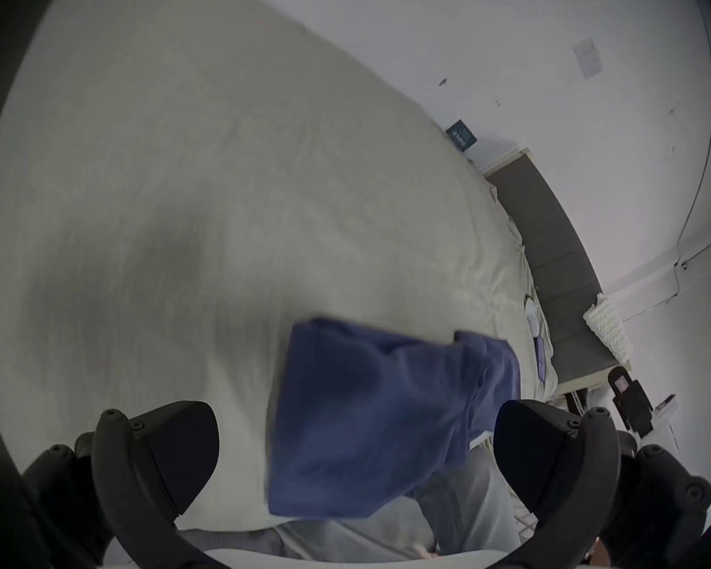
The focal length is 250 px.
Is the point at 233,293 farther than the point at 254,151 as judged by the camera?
No

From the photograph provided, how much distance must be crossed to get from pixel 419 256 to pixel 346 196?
0.12 meters

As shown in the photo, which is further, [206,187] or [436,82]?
[436,82]

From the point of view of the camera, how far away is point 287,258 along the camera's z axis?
0.17 meters

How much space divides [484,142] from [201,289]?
1462 millimetres

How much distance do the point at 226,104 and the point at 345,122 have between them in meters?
0.18

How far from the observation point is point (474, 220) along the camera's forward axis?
22.74 inches

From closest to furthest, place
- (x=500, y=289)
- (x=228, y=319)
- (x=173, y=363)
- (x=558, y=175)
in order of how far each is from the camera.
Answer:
(x=173, y=363), (x=228, y=319), (x=500, y=289), (x=558, y=175)

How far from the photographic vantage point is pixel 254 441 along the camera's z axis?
0.365 feet

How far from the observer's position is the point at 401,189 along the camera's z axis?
1.111 feet

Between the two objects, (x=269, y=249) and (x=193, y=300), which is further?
(x=269, y=249)

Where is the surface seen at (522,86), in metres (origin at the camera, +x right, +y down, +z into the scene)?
(0.800, -0.940, 0.779)

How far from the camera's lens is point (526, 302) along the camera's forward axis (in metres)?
0.71

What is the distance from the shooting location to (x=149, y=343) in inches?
3.64

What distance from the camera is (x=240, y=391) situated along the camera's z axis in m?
0.12

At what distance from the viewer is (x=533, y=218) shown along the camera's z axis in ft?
3.09

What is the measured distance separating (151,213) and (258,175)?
88 millimetres

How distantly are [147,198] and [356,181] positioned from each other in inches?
8.21

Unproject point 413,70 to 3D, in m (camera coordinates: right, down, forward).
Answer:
(0.239, -0.894, 0.791)

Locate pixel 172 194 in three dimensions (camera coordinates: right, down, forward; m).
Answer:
(-0.111, -0.054, 0.121)

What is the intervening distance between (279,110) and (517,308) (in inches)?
27.69

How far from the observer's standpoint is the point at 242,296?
137 mm

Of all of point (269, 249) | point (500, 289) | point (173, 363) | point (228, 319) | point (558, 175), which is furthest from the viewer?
point (558, 175)
